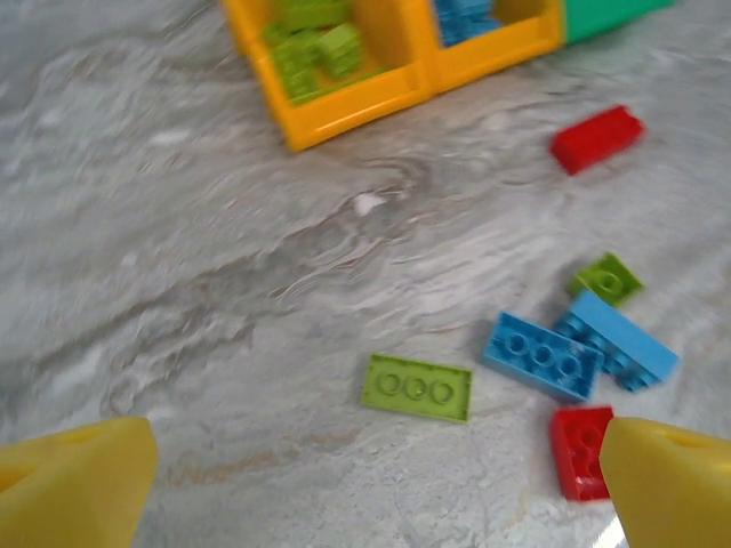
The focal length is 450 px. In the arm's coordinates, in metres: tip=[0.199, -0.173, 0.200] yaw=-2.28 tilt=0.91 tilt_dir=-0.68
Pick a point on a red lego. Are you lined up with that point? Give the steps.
Red lego: at (610, 131)
Going straight down, the gripper lands at: (387, 479)
Offset right in the picture ≈ 0.172 m
Offset up in the picture ≈ 0.240 m
Picture right, in the arm's axes = (cos(yaw), sin(yaw)) = (cos(-2.28), sin(-2.28)) = (-0.651, -0.759)
Picture up, in the arm's axes = (-sin(yaw), cos(yaw)) = (0.759, -0.651)
Move = offset right · picture right + offset up · picture up = 0.172 · (-0.651, -0.759) + 0.240 · (0.759, -0.651) = (0.070, -0.287) m
New position = tip + move = (0.199, -0.173) + (0.070, -0.287) = (0.269, -0.460) m
Length of the move = √(0.070² + (-0.287)²) = 0.295 m
Lined up (within 0.02 m)? 0.295 ≥ 0.02, so no
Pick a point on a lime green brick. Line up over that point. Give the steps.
Lime green brick: at (338, 46)
Going straight down, the gripper lands at: (387, 479)
Offset right in the picture ≈ -0.036 m
Offset up in the picture ≈ 0.320 m
Picture right, in the arm's axes = (cos(yaw), sin(yaw)) = (cos(-2.28), sin(-2.28)) = (-0.651, -0.759)
Picture up, in the arm's axes = (-sin(yaw), cos(yaw)) = (0.759, -0.651)
Move = offset right · picture right + offset up · picture up = -0.036 · (-0.651, -0.759) + 0.320 · (0.759, -0.651) = (0.266, -0.181) m
New position = tip + move = (0.199, -0.173) + (0.266, -0.181) = (0.465, -0.354) m
Length of the move = √(0.266² + (-0.181)²) = 0.322 m
Lined up before moving (within 0.02 m)? 0.322 ≥ 0.02, so no
